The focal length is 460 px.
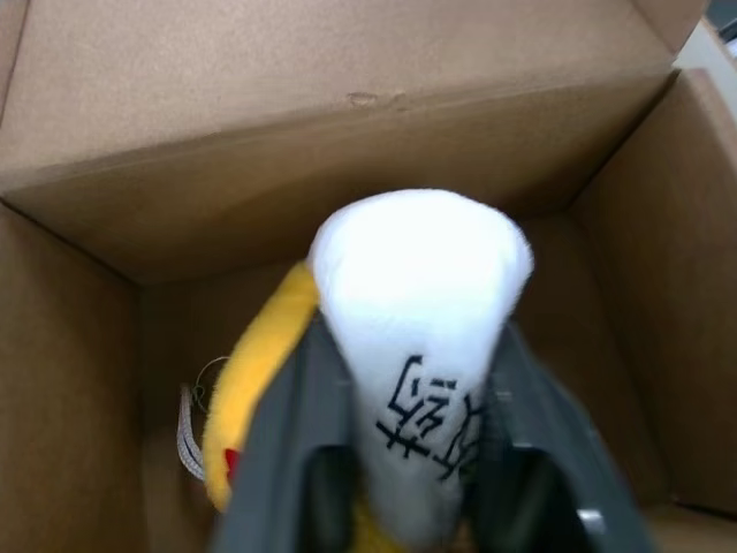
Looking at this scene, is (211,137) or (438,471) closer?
(438,471)

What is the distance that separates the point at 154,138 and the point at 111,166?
0.041 ft

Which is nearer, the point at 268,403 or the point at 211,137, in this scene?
the point at 268,403

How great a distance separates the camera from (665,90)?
0.374 feet

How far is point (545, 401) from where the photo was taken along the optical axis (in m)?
0.061

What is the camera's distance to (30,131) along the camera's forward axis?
0.360ft

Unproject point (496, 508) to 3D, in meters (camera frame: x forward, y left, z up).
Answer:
(0.062, -0.018, -0.032)

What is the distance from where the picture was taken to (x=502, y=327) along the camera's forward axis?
0.233ft

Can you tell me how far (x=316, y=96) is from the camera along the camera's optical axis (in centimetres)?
10.6

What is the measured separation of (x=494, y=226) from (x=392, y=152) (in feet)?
0.173

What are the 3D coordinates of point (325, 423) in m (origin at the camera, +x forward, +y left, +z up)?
(0.058, 0.005, -0.018)

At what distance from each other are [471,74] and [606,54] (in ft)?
0.111

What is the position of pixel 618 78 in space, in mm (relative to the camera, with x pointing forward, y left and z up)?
(109, -61, 49)

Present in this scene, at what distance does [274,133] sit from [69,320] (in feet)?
0.267

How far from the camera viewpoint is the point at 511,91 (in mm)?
108

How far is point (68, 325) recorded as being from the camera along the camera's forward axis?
12.8cm

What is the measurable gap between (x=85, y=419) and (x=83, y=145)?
3.08 inches

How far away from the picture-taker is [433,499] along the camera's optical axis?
68 millimetres

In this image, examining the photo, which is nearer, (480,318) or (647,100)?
(480,318)

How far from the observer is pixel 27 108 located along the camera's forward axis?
11.2 centimetres

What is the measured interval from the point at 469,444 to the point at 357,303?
0.026 meters
